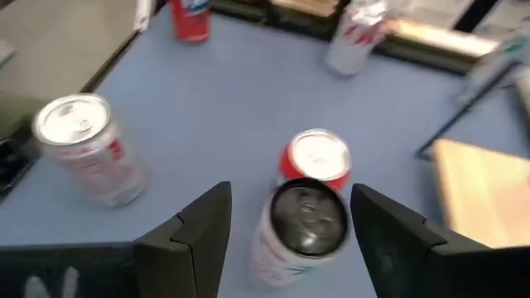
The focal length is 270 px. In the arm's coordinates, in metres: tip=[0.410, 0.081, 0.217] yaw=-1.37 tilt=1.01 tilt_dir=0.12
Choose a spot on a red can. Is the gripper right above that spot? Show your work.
Red can: at (319, 157)
Spot straight below the gripper: (271, 249)
Offset right in the image ≈ 0.047 m
Offset up in the image ≈ 0.089 m
Image right, in the arm's axes = (cos(yaw), sin(yaw)) = (cos(-1.37), sin(-1.37)) = (0.199, -0.980)
Image up, in the arm's axes = (-sin(yaw), cos(yaw)) = (0.980, 0.199)
Move = offset right * image right + offset up * image up = 0.047 * (0.199, -0.980) + 0.089 * (0.980, 0.199) = (0.097, -0.028) m
New position = tip + move = (0.410, 0.081) + (0.097, -0.028) = (0.507, 0.053) m
Length of the move = sqrt(0.097^2 + (-0.028)^2) = 0.101 m
Lined up (within 0.02 m)? 0.101 >= 0.02, so no
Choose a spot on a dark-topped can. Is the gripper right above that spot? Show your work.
Dark-topped can: at (308, 219)
Spot straight below the gripper: (271, 249)
Offset right in the image ≈ 0.023 m
Offset up in the image ≈ 0.018 m
Image right, in the arm's axes = (cos(yaw), sin(yaw)) = (cos(-1.37), sin(-1.37)) = (0.199, -0.980)
Image up, in the arm's axes = (-sin(yaw), cos(yaw)) = (0.980, 0.199)
Move = offset right * image right + offset up * image up = 0.023 * (0.199, -0.980) + 0.018 * (0.980, 0.199) = (0.022, -0.019) m
New position = tip + move = (0.410, 0.081) + (0.022, -0.019) = (0.432, 0.062) m
Length of the move = sqrt(0.022^2 + (-0.019)^2) = 0.029 m
Lined up (within 0.02 m)? 0.029 >= 0.02, so no
